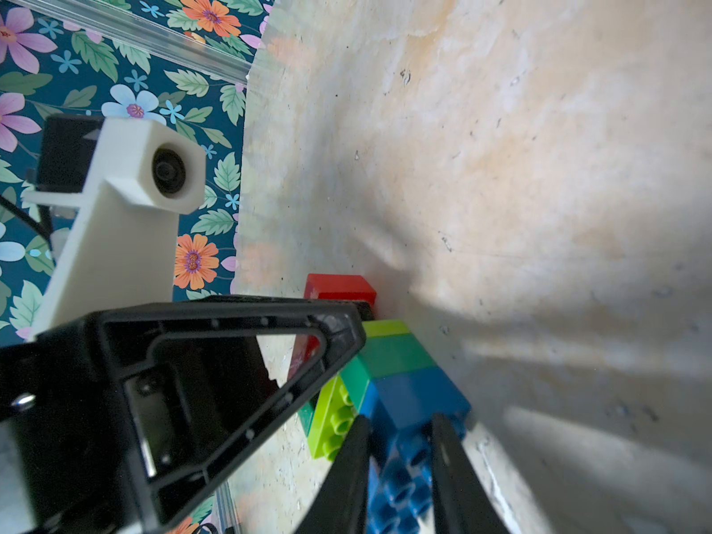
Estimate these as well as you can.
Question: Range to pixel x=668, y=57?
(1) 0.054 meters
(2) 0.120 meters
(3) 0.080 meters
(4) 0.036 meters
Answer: (1) 0.054 meters

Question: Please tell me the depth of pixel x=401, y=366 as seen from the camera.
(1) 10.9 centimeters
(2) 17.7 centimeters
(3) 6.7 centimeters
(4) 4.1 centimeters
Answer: (1) 10.9 centimeters

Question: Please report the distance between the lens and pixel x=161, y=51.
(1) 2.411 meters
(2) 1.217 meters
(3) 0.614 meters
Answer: (3) 0.614 meters

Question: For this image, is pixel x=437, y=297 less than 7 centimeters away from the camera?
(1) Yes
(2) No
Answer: (2) No

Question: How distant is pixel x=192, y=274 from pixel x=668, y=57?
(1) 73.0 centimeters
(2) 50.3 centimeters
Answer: (1) 73.0 centimeters

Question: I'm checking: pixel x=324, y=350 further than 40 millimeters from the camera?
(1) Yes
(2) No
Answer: (1) Yes

